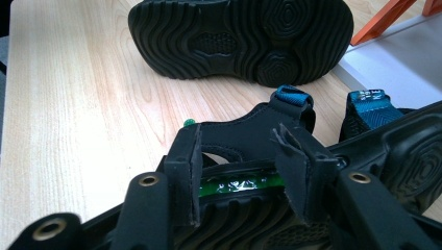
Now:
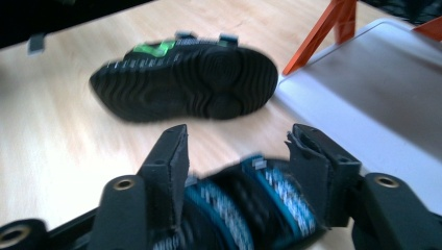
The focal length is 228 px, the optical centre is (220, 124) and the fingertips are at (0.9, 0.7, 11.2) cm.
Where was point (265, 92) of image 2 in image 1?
[331, 55]
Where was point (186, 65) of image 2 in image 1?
[246, 2]
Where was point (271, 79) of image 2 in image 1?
[343, 39]
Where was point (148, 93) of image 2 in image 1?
[193, 37]
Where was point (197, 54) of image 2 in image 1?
out of view
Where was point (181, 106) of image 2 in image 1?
[229, 60]
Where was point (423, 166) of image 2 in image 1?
out of view
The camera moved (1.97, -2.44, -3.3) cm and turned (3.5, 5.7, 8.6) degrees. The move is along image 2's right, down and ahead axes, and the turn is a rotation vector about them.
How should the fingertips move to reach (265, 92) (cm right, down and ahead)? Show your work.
Same point in image 1: (331, 55)
Lens distortion: small
Corrected for the turn = (331, 55) rotated by (-3.5, -5.7, -8.6) degrees = (293, 59)
Shift in y = 59 - 92 = -33 px
Pixels from centre = 59 - 124 = -65 px
Depth = (focal length * move down - pixels from centre * move ahead) / shift = (228 * (-2.44) - (-65) * (-3.3)) / (-33) = (-556.32 - 214.5) / (-33) = -770.82 / (-33) = 23.4 cm
Right of the camera = (x - centre x) * depth / focal length = (265 - 220) * 23.4 / 228 = 4.6 cm
Down from the camera = (y - centre y) * depth / focal length = (92 - 124) * 23.4 / 228 = -3.3 cm
Offset = (right, down, depth) - fingertips = (4.6, -3.3, 23.4) - (0.9, 0.7, 11.2) = (3.7, -4.0, 12.2) cm
Between the fingers? no
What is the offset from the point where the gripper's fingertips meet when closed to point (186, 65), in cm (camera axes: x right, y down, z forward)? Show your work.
Same point in image 1: (246, 2)
Lens distortion: small
Corrected for the turn = (246, 2) rotated by (-3.5, -5.7, -8.6) degrees = (206, 19)
Shift in y = 19 - 65 = -46 px
Pixels from centre = 19 - 124 = -105 px
Depth = (focal length * move down - pixels from centre * move ahead) / shift = (228 * (-2.44) - (-105) * (-3.3)) / (-46) = (-556.32 - 346.5) / (-46) = -902.82 / (-46) = 19.6 cm
Right of the camera = (x - centre x) * depth / focal length = (186 - 220) * 19.6 / 228 = -2.9 cm
Down from the camera = (y - centre y) * depth / focal length = (65 - 124) * 19.6 / 228 = -5.1 cm
Offset = (right, down, depth) - fingertips = (-2.9, -5.1, 19.6) - (0.9, 0.7, 11.2) = (-3.8, -5.8, 8.4) cm
Between the fingers? no
